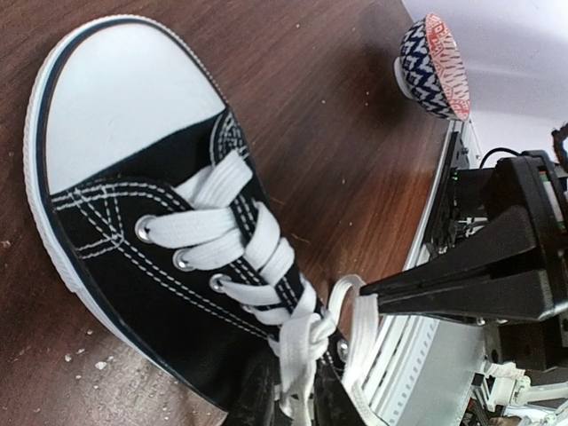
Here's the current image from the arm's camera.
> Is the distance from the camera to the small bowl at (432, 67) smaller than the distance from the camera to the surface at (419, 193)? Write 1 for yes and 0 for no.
1
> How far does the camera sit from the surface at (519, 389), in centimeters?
Around 61.2 centimeters.
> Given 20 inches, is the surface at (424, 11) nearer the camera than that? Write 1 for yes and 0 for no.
1
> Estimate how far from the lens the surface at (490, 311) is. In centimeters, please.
Around 9.3 centimeters.
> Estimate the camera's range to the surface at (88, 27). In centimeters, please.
Around 6.8 centimeters.
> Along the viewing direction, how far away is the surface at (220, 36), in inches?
Around 5.6 inches.
